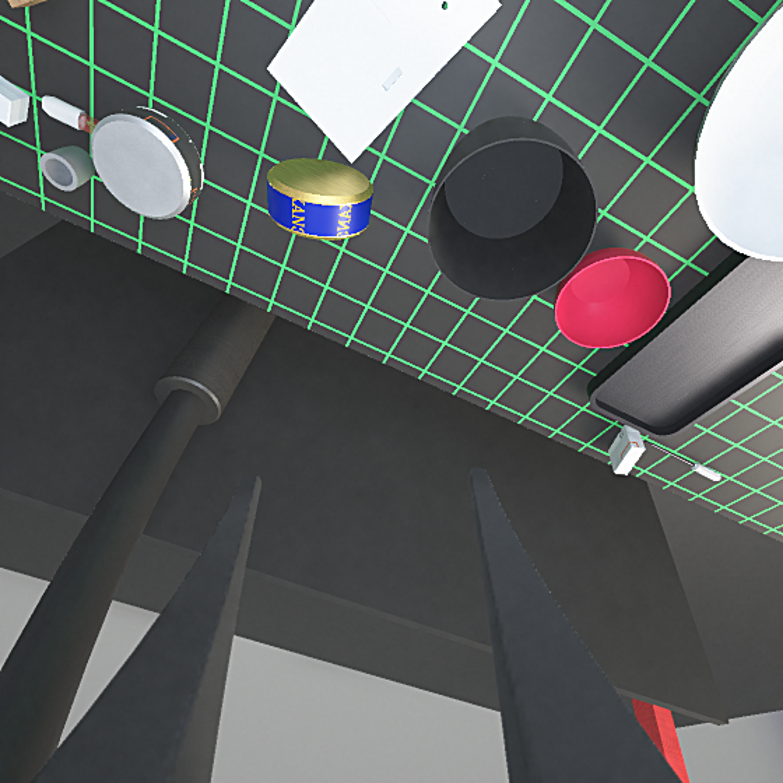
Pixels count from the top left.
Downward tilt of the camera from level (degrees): 47 degrees
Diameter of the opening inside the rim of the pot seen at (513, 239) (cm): 11 centimeters
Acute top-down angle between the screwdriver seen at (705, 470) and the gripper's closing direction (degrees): 29 degrees
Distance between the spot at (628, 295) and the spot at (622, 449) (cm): 21 centimeters
